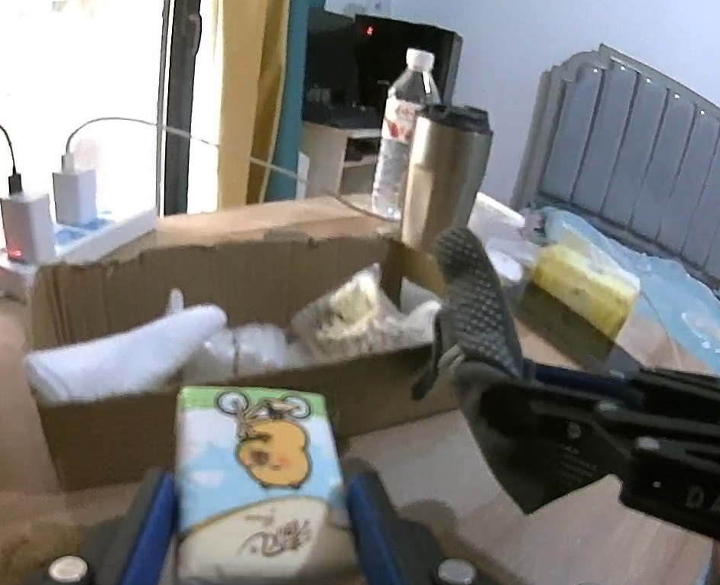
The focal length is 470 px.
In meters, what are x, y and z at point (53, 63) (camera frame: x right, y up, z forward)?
(-1.004, 0.873, 1.260)

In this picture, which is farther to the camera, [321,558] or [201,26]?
[201,26]

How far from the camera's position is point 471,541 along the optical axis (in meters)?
0.215

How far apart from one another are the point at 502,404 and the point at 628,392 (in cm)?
5.6

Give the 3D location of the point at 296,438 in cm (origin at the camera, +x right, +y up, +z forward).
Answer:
(-1.7, -4.1, 12.7)

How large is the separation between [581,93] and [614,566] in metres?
2.207

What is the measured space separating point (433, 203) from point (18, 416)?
1.404 ft

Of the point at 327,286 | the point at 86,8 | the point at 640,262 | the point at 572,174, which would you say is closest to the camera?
the point at 327,286

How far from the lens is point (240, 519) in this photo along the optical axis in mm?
99

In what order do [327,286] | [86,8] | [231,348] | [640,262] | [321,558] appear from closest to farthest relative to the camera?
[321,558], [231,348], [327,286], [86,8], [640,262]

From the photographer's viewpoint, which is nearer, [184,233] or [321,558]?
[321,558]

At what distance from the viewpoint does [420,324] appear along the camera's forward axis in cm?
28.1

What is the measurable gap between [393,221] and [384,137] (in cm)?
10.9

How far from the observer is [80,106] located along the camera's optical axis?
142.0 centimetres

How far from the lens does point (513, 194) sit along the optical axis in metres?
2.209

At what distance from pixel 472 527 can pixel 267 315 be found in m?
0.198

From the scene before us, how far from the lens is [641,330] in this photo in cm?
50.5

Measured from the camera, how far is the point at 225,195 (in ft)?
3.553

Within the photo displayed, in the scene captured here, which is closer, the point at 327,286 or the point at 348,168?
the point at 327,286

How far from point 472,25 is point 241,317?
7.011ft

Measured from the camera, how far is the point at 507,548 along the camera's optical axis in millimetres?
215

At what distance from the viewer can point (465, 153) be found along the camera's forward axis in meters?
0.465

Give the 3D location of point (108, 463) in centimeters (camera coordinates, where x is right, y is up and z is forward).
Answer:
(-11.3, -7.7, 18.0)
